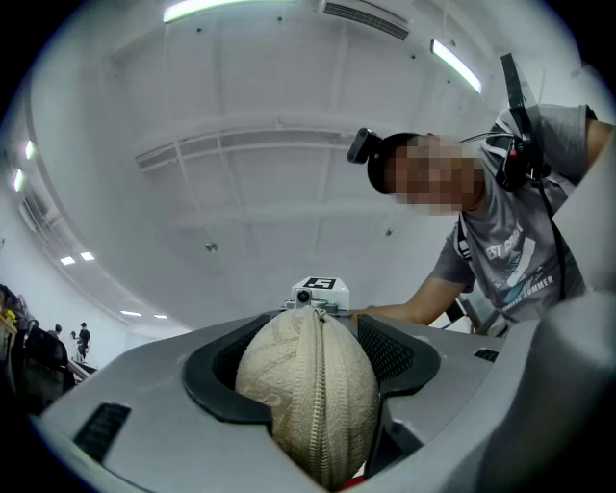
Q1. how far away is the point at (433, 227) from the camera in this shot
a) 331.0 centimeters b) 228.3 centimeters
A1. a

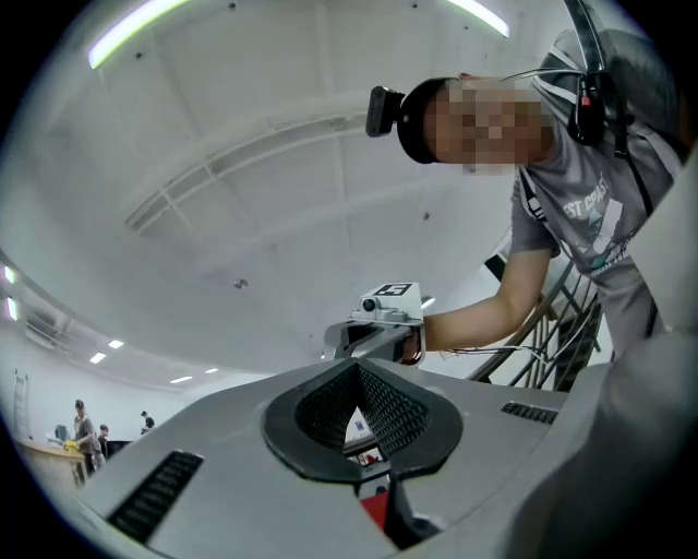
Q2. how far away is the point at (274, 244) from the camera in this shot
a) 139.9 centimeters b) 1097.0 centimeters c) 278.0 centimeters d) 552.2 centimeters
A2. c

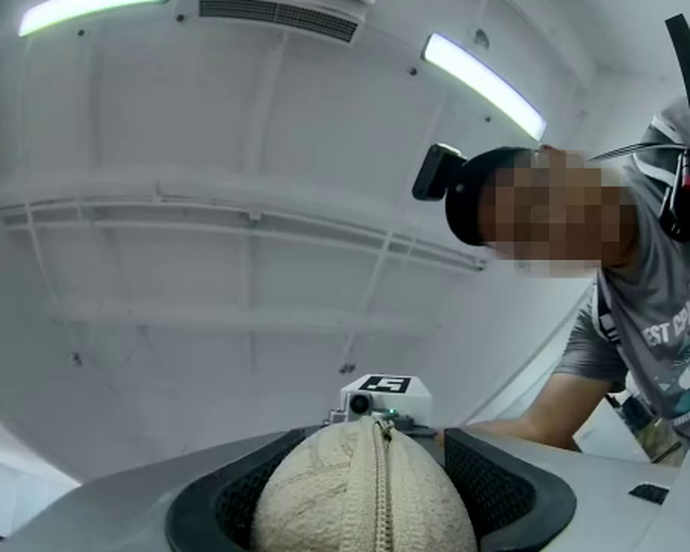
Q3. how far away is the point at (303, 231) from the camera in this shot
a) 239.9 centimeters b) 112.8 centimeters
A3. a

